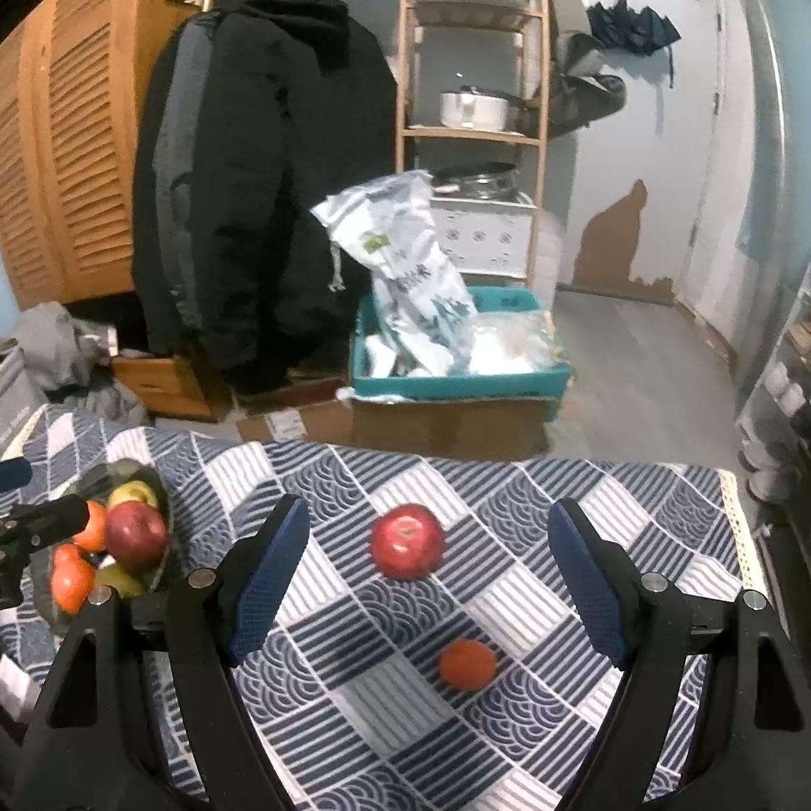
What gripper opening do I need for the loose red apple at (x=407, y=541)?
6.6cm
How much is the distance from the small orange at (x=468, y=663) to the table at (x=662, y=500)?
28.8cm
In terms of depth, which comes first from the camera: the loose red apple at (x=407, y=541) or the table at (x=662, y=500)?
the loose red apple
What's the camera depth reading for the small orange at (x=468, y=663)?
24.9cm
